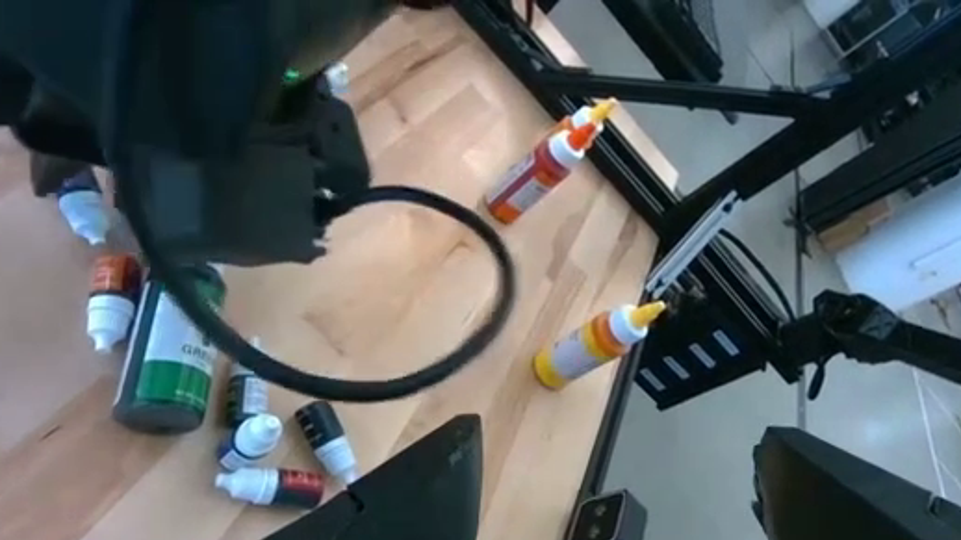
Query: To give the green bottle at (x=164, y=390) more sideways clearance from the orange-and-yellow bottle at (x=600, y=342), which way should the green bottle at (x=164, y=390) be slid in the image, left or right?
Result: Left
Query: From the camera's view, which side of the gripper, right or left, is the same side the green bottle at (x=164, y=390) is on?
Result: Left
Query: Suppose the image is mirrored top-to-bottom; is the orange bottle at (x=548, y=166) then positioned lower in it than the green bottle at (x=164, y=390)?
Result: Yes
